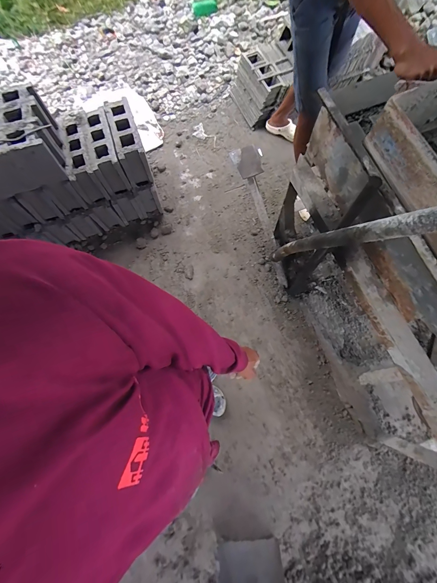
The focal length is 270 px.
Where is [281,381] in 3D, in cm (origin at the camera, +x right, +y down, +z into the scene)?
(30.4, 43.4, 132.8)

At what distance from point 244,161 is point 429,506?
1721 mm

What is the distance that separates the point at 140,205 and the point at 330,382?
4.488 ft

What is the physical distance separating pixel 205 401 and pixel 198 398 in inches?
1.47

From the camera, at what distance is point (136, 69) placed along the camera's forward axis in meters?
2.195

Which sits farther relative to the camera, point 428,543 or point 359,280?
point 428,543

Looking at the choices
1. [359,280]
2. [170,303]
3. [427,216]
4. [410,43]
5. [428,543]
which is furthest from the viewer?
[428,543]

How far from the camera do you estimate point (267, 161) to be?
5.660ft

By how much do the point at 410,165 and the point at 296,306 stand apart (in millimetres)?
916

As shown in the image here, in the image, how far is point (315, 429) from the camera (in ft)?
4.168

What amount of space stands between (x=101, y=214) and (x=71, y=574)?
1.558m

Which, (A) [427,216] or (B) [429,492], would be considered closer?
(A) [427,216]

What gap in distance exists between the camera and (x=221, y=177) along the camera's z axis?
1.717 meters

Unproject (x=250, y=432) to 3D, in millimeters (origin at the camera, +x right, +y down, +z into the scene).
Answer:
(149, 649, 1268)

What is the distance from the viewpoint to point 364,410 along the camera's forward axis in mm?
1216

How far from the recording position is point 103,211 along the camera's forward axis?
147.7 cm

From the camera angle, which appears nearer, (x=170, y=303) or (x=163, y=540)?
(x=170, y=303)

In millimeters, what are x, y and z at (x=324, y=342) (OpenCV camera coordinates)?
(521, 249, 1338)

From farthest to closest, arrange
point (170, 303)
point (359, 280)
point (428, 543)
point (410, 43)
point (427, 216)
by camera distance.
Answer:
point (428, 543)
point (359, 280)
point (410, 43)
point (427, 216)
point (170, 303)

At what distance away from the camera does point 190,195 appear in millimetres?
1691

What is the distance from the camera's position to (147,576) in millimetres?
1160

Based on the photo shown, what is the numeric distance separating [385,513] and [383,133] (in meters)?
1.443

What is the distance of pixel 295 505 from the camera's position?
1.191m
